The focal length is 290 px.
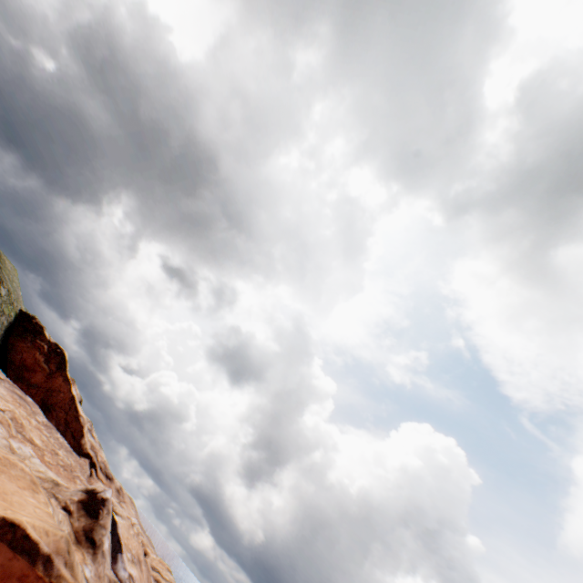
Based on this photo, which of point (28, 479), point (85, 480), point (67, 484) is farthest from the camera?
point (85, 480)

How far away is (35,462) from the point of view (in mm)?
23719

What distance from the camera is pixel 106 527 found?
71.9 feet

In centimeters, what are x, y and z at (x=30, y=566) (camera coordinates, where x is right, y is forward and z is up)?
(-734, 820, -773)

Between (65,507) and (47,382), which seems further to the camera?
(47,382)

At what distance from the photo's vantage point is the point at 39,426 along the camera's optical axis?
98.0 feet

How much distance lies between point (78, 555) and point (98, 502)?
164 inches

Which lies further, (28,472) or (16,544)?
(28,472)

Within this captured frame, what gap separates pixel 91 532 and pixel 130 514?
3990 centimetres

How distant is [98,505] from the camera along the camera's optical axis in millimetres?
22469

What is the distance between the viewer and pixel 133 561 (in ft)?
91.6

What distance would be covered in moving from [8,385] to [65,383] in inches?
625

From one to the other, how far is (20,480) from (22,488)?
0.57m

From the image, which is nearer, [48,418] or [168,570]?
[168,570]

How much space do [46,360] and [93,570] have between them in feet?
125

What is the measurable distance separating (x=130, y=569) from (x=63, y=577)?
25.7m

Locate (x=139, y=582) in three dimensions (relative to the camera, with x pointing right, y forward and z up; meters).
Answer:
(-14.39, 27.66, -27.61)

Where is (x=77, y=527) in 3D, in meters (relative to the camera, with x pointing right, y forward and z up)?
(-14.90, 20.33, -16.48)

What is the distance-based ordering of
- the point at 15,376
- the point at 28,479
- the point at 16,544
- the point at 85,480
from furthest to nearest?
1. the point at 15,376
2. the point at 85,480
3. the point at 28,479
4. the point at 16,544

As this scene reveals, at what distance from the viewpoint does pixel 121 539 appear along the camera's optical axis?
27.9m

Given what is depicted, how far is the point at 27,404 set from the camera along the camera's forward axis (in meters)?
31.3

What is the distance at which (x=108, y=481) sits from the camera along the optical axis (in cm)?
5022

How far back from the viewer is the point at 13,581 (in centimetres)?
782
